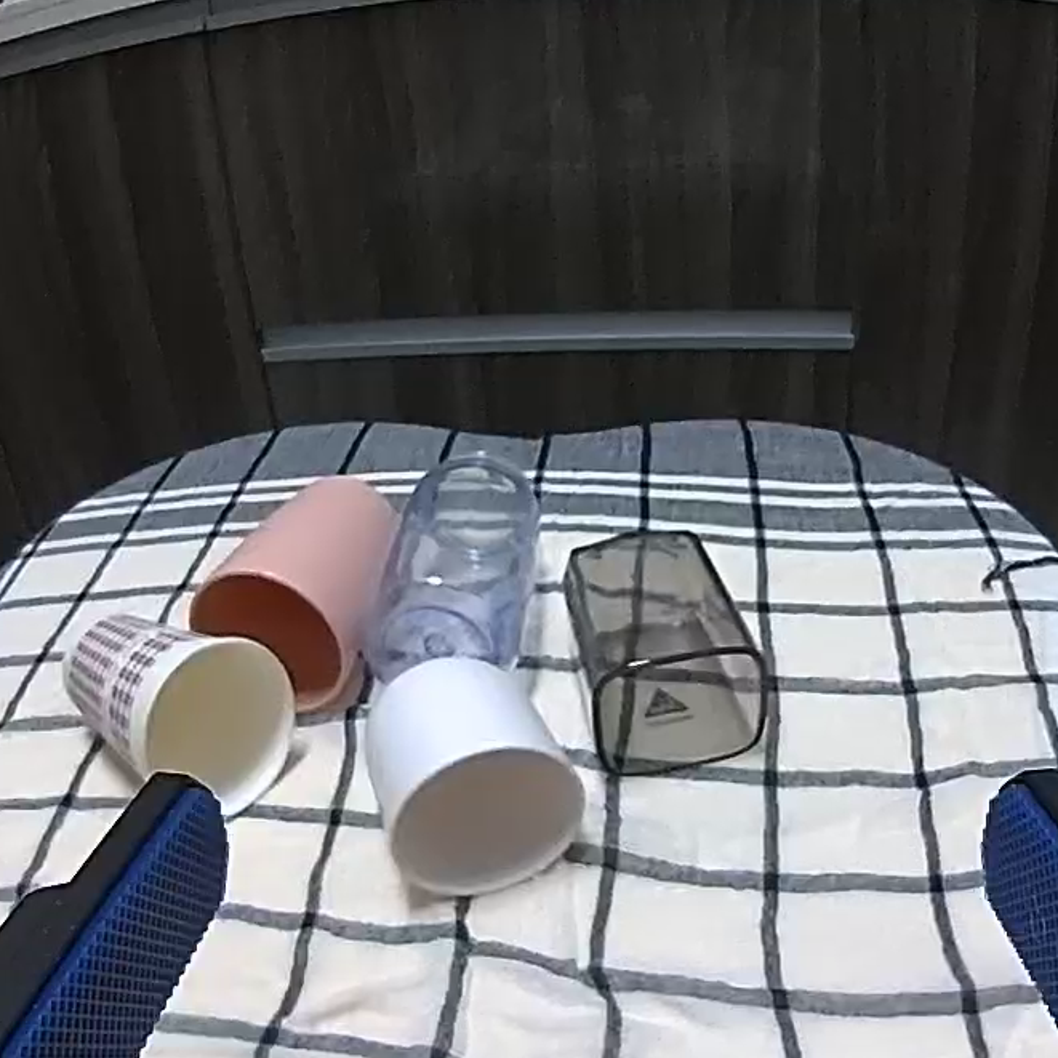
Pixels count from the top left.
**Question:** distance from camera to the pink cup seen at (300, 581) in millimetres?
**Answer:** 381

**Question:** What gripper opening do I need for the white cup seen at (477, 791) in millimetres?
**Answer:** 62

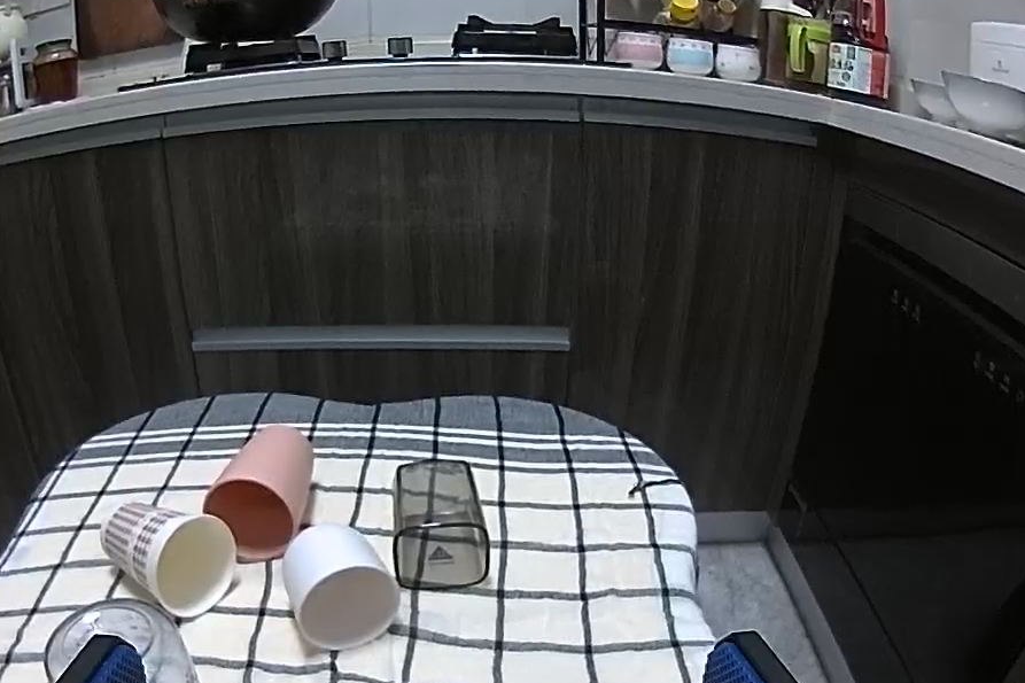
**Question:** distance from camera to the white cup seen at (340, 588) in millimetres?
**Answer:** 425

